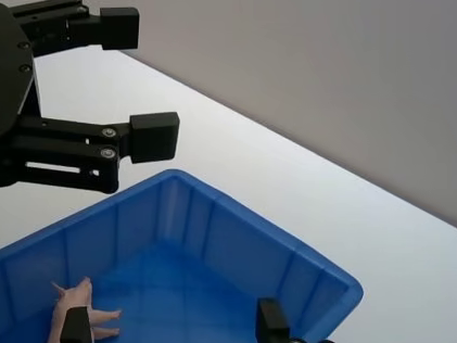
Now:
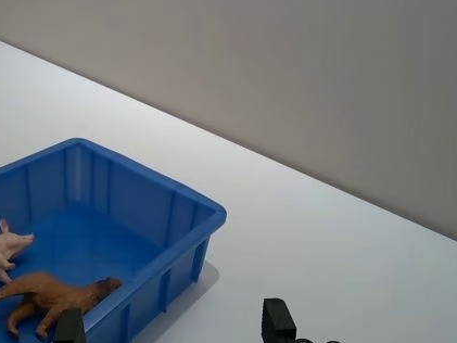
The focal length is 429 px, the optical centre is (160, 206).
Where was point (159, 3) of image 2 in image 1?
[267, 1]
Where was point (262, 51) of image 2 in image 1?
[394, 65]
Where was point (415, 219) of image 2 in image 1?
out of view
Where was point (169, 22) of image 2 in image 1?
[278, 23]
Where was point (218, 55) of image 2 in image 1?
[335, 66]
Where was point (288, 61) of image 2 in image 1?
[428, 80]
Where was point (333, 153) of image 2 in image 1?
out of view
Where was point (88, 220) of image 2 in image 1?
[180, 266]
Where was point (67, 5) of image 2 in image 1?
out of view
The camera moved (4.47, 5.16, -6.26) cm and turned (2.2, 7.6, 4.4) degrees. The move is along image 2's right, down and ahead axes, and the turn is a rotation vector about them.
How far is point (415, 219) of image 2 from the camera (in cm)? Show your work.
In image 1: out of view, so can't triangulate
Depth by eye ≈ 50.6 cm
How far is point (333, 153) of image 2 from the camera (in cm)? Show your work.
In image 1: out of view, so can't triangulate
Depth by eye ≈ 53.8 cm
